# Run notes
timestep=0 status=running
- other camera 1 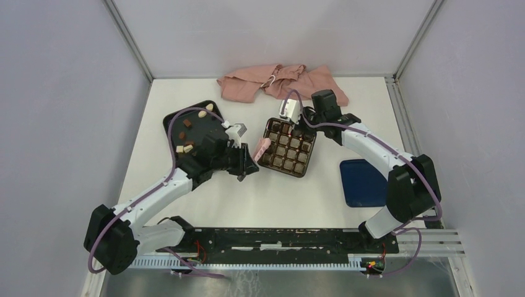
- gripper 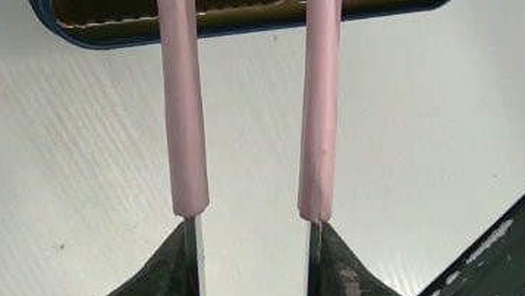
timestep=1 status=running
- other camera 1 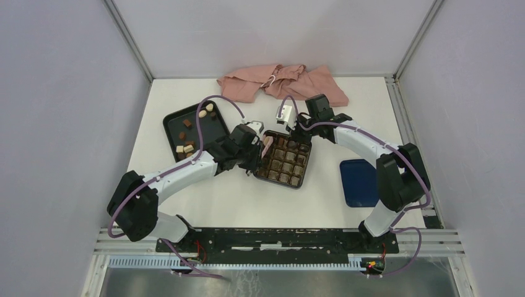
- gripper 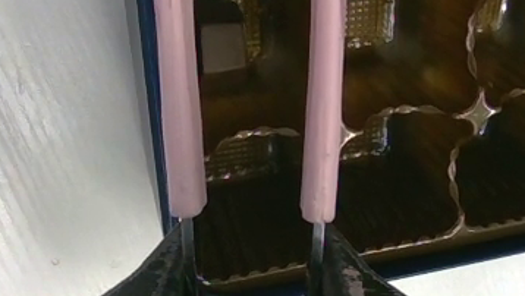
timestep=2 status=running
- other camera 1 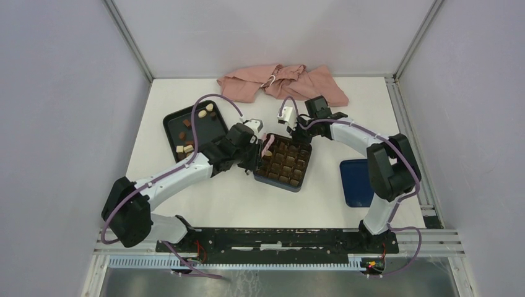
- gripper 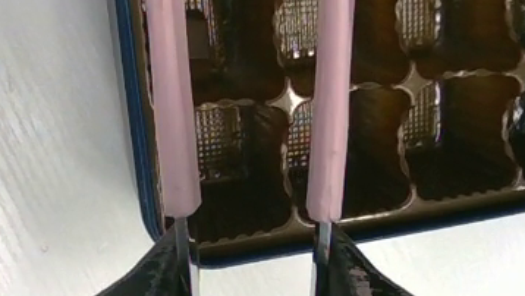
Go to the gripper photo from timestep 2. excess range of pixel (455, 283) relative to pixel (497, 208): 68 mm
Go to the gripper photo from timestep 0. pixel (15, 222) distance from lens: 241 mm
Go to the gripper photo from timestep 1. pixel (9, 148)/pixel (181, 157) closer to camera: pixel (181, 157)
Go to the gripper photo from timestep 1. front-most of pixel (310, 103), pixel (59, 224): pixel (310, 103)
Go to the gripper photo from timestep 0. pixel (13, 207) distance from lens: 240 mm
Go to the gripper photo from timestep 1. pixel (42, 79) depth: 210 mm
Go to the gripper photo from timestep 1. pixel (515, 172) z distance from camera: 210 mm
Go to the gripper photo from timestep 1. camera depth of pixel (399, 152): 213 mm
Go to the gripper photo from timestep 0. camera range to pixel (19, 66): 238 mm
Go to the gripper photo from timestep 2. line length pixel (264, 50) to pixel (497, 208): 100 mm
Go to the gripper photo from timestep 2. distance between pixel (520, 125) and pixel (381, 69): 60 mm
